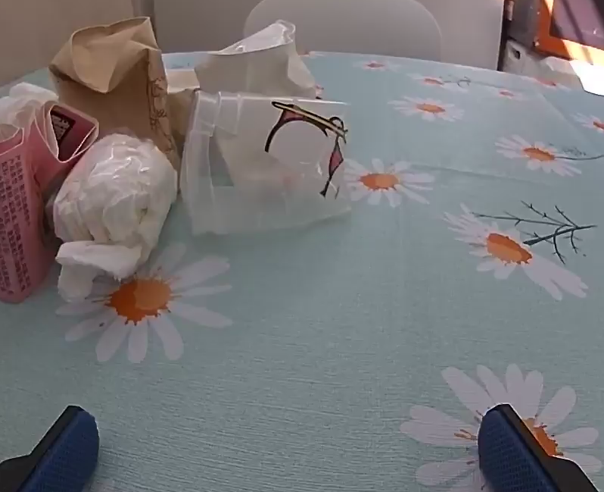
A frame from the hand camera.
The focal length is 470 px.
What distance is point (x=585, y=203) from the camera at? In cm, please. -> 22.8 cm
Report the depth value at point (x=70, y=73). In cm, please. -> 18.8 cm
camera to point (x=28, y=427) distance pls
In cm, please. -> 11.1 cm
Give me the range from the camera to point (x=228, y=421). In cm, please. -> 11.8 cm
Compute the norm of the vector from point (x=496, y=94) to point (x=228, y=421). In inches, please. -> 16.0 in
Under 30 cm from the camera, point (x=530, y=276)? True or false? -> true
